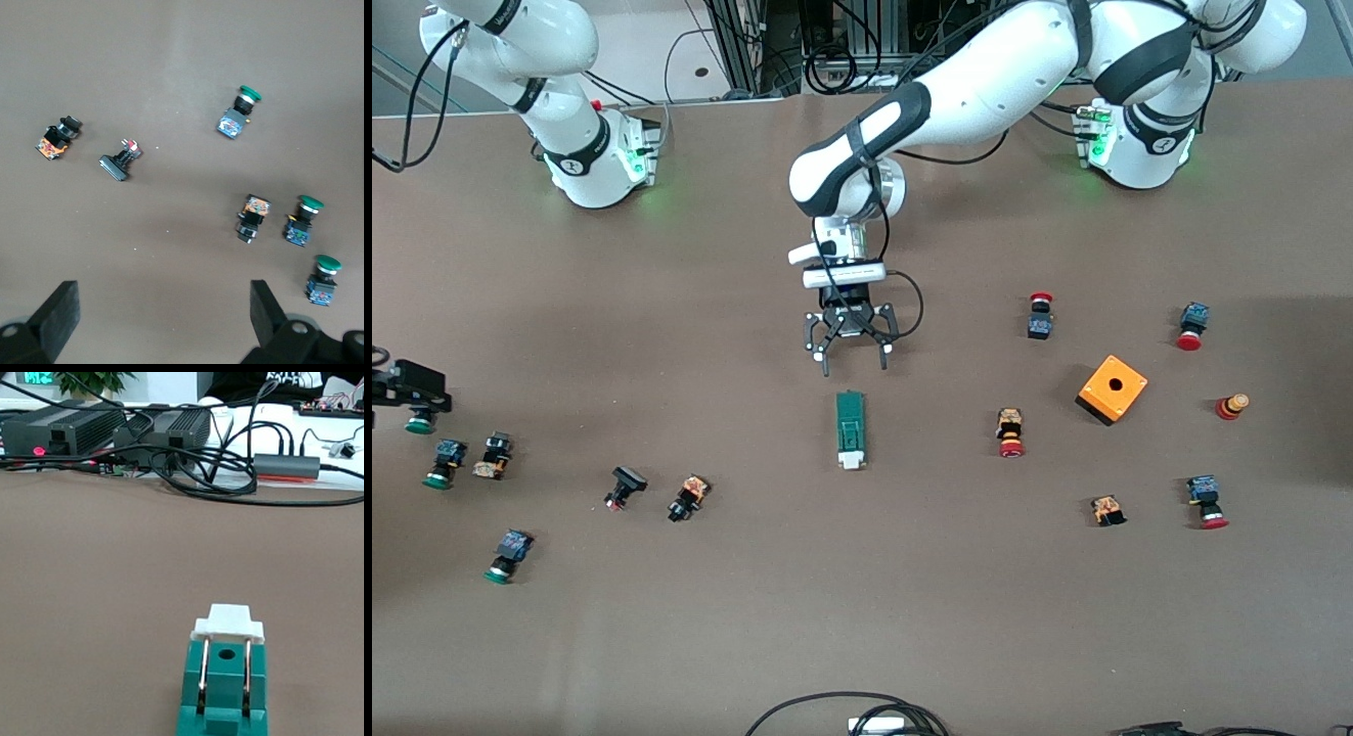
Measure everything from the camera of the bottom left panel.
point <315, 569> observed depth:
44 centimetres.
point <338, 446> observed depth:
84 centimetres.
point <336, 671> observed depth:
31 centimetres.
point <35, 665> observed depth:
32 centimetres.
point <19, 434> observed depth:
77 centimetres.
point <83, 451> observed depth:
78 centimetres.
